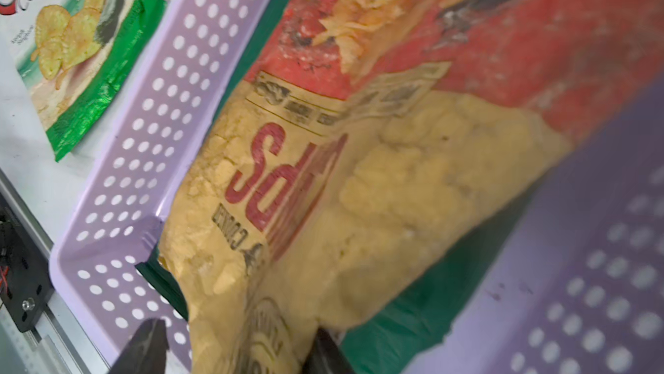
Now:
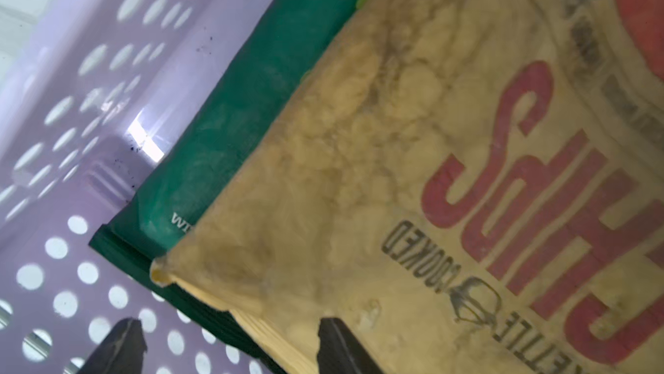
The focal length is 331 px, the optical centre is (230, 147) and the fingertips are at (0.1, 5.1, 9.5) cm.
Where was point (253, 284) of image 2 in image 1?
[176, 259]
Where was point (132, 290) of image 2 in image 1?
[147, 291]
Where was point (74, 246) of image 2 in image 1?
[125, 265]
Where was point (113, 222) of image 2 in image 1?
[148, 259]
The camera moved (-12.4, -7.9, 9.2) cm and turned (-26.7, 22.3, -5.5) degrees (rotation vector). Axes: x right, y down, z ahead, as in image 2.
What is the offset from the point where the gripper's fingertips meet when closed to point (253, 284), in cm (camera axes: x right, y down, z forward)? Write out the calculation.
Same point in image 1: (176, 259)
Lens distortion: small
Without the rotation = (176, 259) rotated by (26.7, -22.3, 5.5) degrees = (26, 90)
Parallax in x = 26 − 253 = -227 px
Pixels from centre = 26 − 230 = -204 px
Depth = (focal length × move right − pixels from centre × move ahead) / parallax = (331 × (-12.4) − (-204) × 9.2) / (-227) = (-4104.4 − (-1876.8)) / (-227) = -2227.6 / (-227) = 9.8 cm
Right of the camera ≈ 0.7 cm
Down from the camera ≈ 3.8 cm
From the fingertips = (right, down, depth) − fingertips = (0.7, 3.8, 9.8) − (0.1, 5.1, 9.5) = (0.6, -1.3, 0.3) cm
If I closed now, would that point be between the fingertips? maybe
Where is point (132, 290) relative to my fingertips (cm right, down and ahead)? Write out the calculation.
Same point in image 1: (147, 291)
Lens distortion: small
Without the rotation = (147, 291) rotated by (26.7, -22.3, 5.5) degrees = (-8, 122)
Parallax in y = 122 − 290 = -168 px
Pixels from centre = 122 − 147 = -25 px
Depth = (focal length × move down − pixels from centre × move ahead) / parallax = (331 × (-7.9) − (-25) × 9.2) / (-168) = (-2614.9 − (-230)) / (-168) = -2384.9 / (-168) = 14.2 cm
Right of the camera ≈ -4.2 cm
Down from the camera ≈ 5.7 cm
From the fingertips = (right, down, depth) − fingertips = (-4.2, 5.7, 14.2) − (0.1, 5.1, 9.5) = (-4.3, 0.6, 4.7) cm
If I closed now, would that point be between the fingertips? no
